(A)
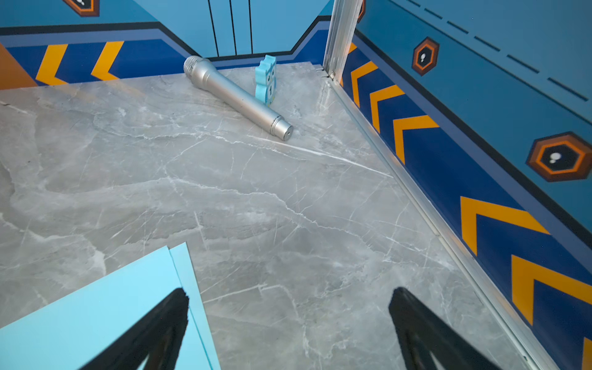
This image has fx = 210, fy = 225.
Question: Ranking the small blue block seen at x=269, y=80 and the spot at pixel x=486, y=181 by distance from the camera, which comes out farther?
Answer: The small blue block seen at x=269, y=80.

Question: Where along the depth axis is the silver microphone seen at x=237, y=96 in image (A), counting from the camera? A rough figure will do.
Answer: 34 cm.

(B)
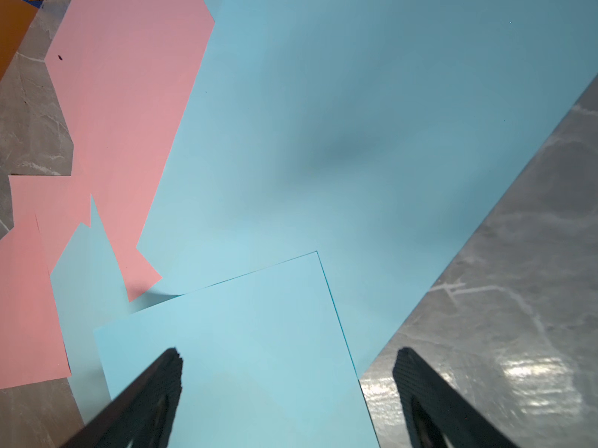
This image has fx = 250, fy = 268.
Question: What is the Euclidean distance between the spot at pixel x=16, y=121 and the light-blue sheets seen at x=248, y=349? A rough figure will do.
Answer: 44 cm.

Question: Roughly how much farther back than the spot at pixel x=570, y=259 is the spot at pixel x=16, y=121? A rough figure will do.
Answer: 21 cm.

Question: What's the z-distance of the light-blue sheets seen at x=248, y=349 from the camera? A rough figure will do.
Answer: 19 cm.

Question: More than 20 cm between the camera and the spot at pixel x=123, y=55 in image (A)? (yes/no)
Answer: Yes.

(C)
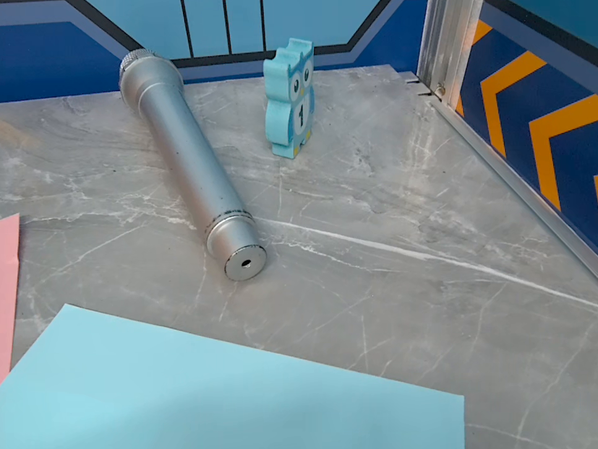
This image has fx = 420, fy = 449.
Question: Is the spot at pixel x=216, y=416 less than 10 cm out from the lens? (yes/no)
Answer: No.

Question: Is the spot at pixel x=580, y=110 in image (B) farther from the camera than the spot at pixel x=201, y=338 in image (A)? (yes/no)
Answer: No.

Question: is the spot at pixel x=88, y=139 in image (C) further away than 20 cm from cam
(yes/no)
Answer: Yes.

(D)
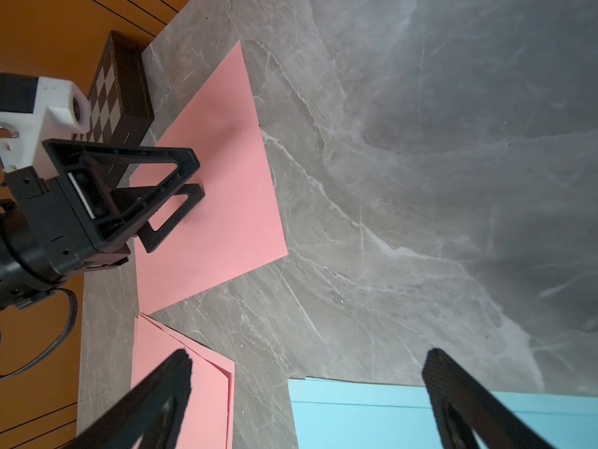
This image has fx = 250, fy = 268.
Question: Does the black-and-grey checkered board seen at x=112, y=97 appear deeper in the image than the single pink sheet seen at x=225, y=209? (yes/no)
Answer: Yes.

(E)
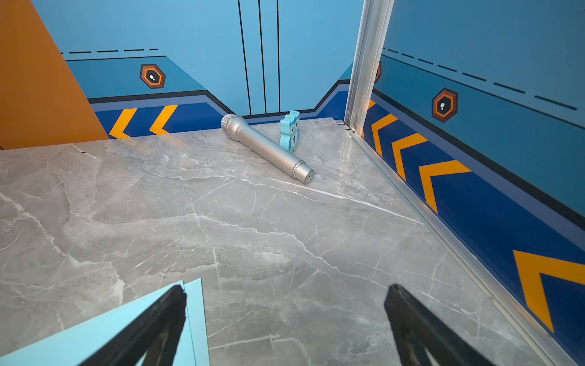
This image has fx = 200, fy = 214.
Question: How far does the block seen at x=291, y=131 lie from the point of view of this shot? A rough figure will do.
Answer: 37 cm.

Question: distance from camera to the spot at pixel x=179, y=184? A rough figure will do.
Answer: 34 cm.

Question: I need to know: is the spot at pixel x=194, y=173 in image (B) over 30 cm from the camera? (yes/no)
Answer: No.

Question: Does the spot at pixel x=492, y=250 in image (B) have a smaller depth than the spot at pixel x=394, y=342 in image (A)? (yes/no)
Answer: Yes.

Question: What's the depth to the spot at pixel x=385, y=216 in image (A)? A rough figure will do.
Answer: 27 cm.

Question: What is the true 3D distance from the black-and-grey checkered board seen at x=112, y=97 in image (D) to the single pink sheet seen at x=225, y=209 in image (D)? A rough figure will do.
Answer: 29 cm.

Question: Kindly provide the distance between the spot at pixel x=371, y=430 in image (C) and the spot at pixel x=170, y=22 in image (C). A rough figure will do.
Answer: 38 cm.

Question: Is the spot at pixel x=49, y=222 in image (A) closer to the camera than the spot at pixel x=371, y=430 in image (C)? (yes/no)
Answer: No.

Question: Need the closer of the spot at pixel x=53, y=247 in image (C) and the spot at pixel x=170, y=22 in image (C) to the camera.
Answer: The spot at pixel x=53, y=247 in image (C).

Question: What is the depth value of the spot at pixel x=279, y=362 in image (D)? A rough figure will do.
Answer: 20 cm.

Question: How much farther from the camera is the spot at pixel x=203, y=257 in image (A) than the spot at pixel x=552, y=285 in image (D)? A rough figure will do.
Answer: 12 cm.

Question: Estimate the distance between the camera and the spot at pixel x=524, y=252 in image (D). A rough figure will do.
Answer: 11 cm.

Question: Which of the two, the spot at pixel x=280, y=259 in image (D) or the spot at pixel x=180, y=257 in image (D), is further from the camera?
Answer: The spot at pixel x=180, y=257 in image (D).

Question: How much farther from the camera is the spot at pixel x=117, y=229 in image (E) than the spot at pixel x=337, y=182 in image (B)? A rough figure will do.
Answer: 12 cm.

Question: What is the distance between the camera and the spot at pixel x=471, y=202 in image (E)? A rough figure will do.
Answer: 29 cm.

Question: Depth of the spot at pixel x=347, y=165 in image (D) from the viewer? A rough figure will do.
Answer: 17 cm.

